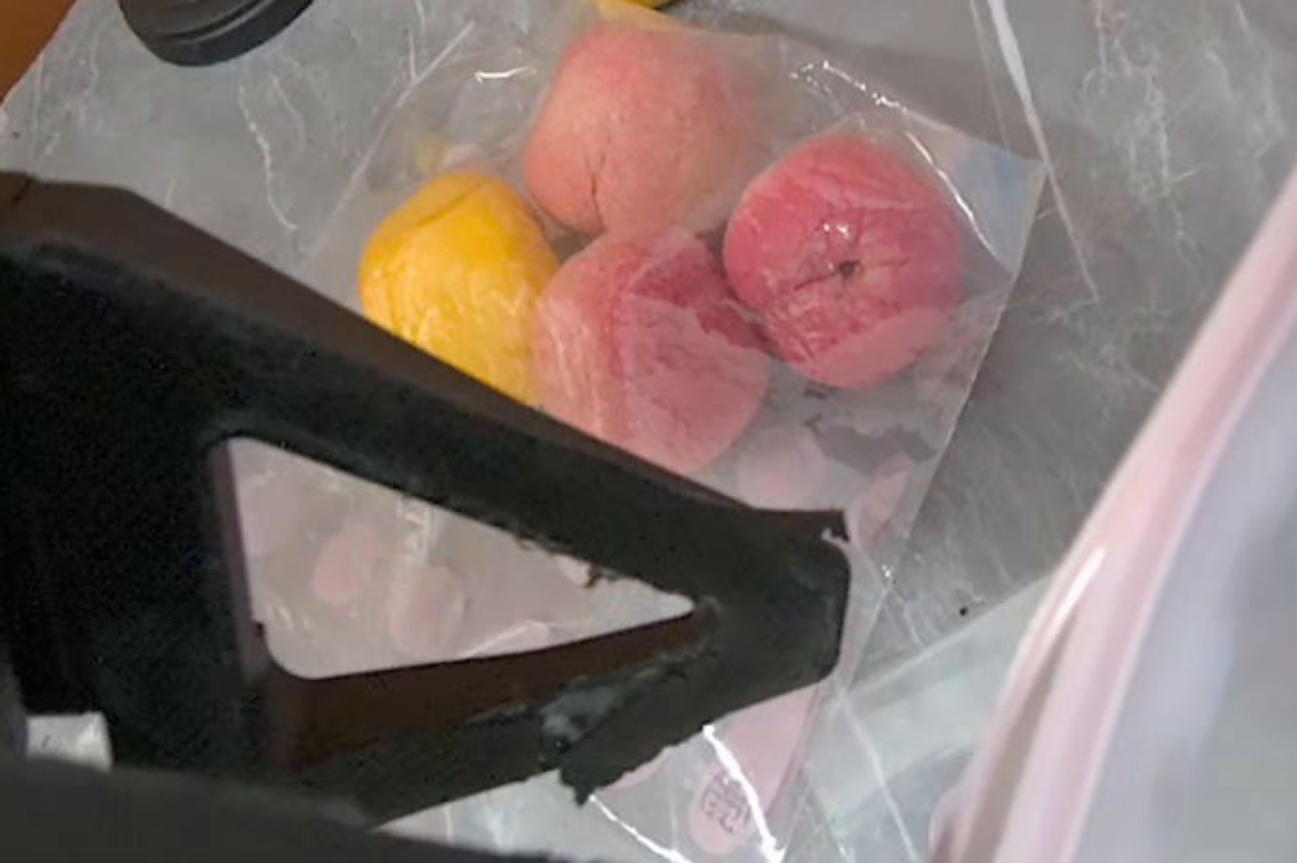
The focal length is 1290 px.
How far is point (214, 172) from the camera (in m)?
0.497
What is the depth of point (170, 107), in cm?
52.2
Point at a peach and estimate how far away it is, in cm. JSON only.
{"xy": [850, 273], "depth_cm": 32.2}
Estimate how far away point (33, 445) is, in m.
0.111
